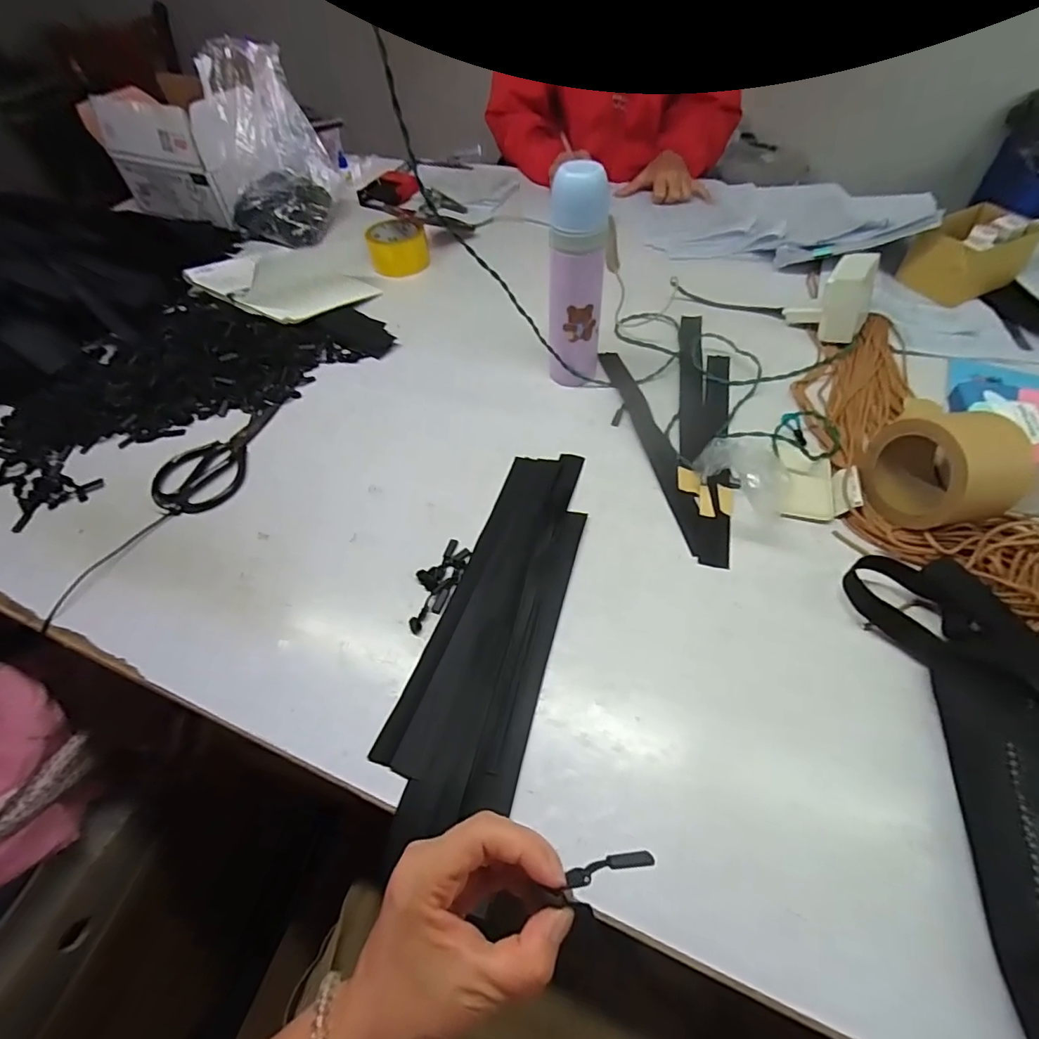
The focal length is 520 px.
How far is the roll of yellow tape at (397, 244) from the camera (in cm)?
93.1
